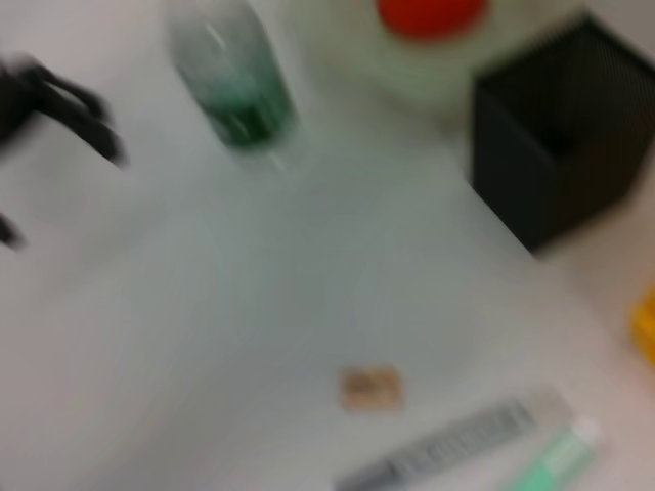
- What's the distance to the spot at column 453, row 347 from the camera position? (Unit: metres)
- Looks like 0.362 m.
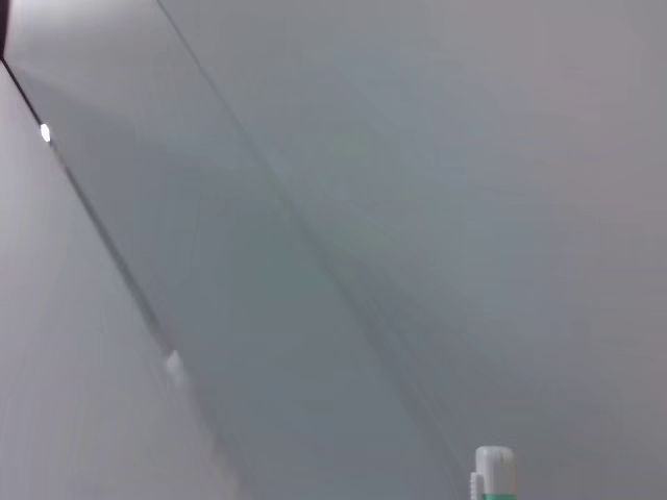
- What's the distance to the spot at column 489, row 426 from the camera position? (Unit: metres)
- Looks like 0.567 m.
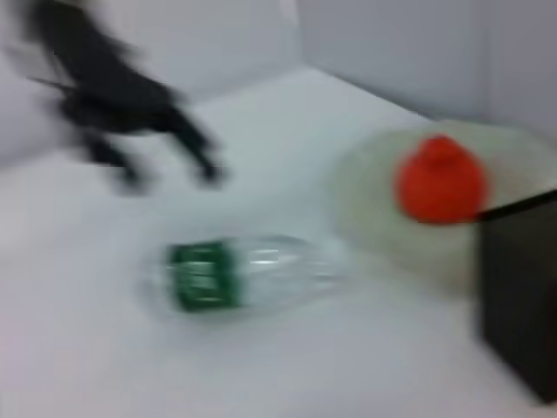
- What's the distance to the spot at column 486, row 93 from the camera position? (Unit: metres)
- Looks like 0.601 m.
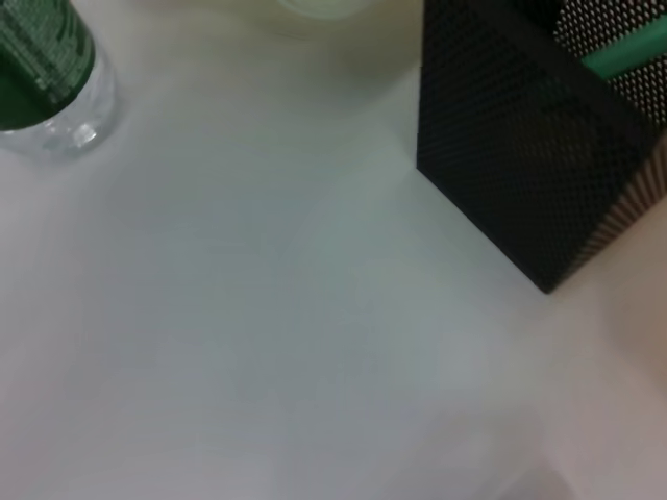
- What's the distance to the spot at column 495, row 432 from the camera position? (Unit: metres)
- Looks like 0.214 m.
